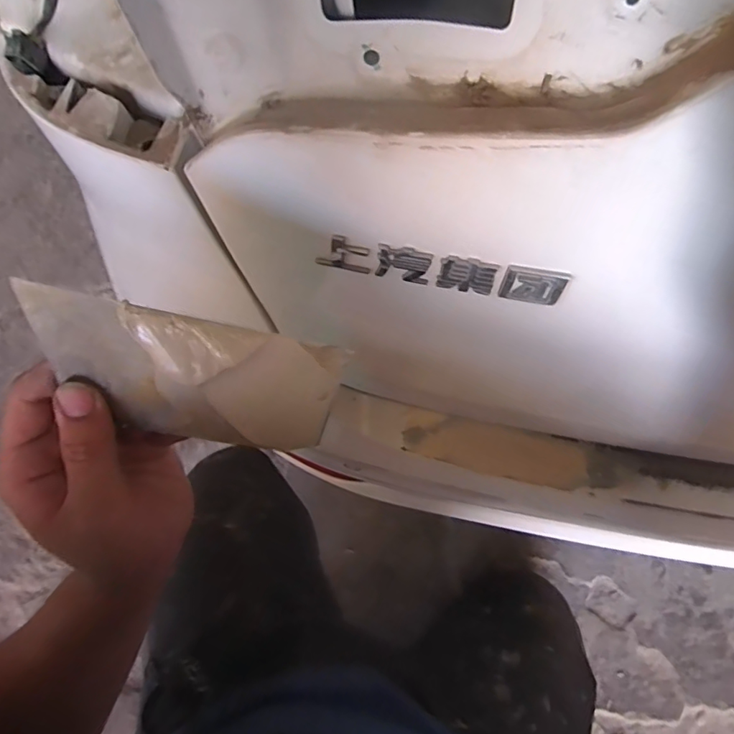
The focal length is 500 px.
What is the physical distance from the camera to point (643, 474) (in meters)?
0.398

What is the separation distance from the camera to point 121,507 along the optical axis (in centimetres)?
25.0

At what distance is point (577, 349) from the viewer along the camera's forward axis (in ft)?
1.065

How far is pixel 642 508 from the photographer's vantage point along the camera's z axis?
1.330ft

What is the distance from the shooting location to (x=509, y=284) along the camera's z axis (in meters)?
0.289

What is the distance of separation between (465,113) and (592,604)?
932 mm

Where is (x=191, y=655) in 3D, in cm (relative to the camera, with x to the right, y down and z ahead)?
(-19.0, 31.3, 55.9)

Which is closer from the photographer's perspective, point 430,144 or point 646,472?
point 430,144

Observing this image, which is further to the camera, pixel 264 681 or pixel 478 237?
pixel 264 681

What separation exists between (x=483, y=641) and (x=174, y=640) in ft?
1.280

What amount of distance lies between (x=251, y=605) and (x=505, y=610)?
1.182 ft

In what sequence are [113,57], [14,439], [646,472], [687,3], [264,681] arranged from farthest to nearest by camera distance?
[264,681]
[646,472]
[113,57]
[14,439]
[687,3]

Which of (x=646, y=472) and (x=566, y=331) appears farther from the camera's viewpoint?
(x=646, y=472)

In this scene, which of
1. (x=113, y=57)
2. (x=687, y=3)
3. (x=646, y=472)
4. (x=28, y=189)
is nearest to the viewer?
(x=687, y=3)

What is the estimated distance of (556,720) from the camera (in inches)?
23.52

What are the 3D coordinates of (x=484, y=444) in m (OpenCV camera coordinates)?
(0.099, 0.065, 0.419)

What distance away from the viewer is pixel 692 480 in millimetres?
389

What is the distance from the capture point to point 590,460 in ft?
1.331

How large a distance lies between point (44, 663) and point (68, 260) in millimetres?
1343

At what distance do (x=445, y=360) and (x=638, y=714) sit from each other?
844 millimetres

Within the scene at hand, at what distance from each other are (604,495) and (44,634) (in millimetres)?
411

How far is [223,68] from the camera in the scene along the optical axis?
25.9 cm

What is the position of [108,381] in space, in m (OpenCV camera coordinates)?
(-0.125, 0.007, 0.249)
